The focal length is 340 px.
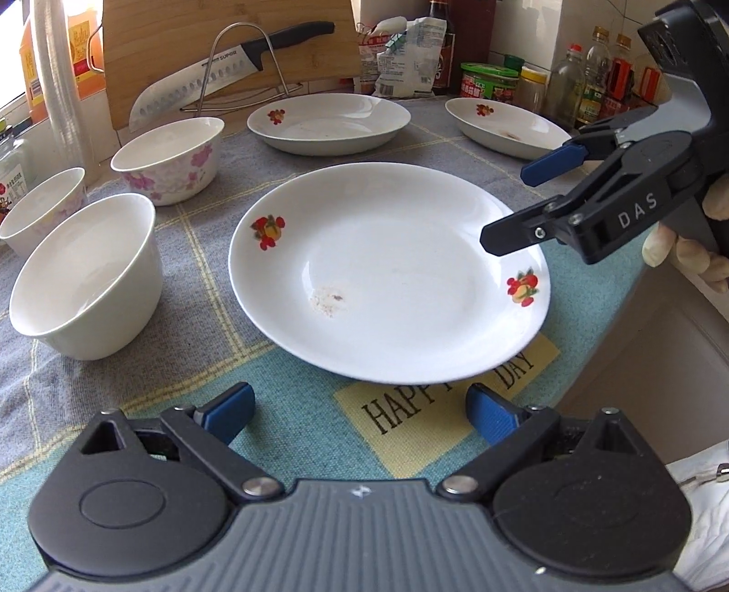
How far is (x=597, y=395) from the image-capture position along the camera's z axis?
1.947 ft

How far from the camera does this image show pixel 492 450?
72mm

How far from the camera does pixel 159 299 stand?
192 millimetres

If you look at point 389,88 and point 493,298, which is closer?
point 493,298

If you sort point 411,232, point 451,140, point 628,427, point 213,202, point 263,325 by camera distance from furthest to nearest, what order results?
point 451,140, point 213,202, point 411,232, point 263,325, point 628,427

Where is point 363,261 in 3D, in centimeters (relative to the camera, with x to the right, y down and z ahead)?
(0.1, -2.7, 21.2)

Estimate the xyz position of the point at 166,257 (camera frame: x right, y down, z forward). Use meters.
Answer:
(-0.144, -0.035, 0.219)

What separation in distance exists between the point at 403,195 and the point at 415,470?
189 millimetres

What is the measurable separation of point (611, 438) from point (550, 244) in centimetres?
21.3

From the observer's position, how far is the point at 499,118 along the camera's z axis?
0.428 metres

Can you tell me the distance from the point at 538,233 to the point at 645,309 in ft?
1.796

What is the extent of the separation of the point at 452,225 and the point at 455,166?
0.128m

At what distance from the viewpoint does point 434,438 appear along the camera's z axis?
0.145 meters

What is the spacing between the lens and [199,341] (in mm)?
174

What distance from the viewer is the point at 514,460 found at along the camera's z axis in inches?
2.69

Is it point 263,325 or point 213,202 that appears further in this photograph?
point 213,202

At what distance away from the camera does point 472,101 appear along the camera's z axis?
420 mm

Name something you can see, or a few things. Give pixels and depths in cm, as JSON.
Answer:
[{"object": "large white plate", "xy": [387, 273], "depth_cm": 20.7}, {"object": "grey cloth", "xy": [455, 150], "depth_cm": 35.3}]
